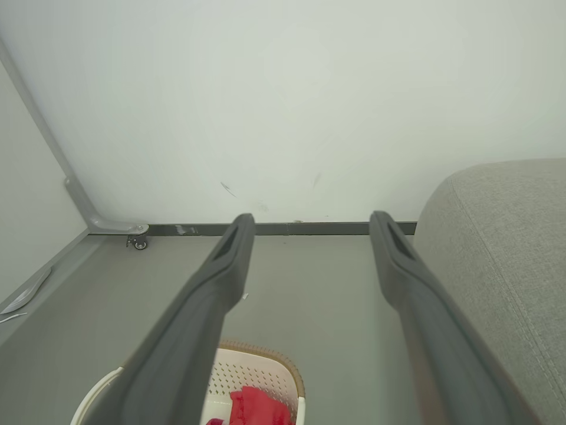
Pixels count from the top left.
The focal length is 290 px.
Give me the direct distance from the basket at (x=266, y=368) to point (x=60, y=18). Approximately 84.0 centimetres.
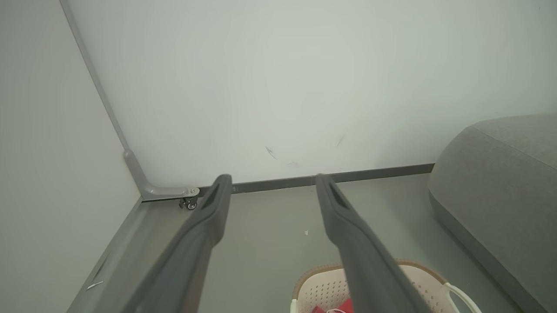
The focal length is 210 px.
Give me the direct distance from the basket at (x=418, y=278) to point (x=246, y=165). Approximately 58.6 centimetres.
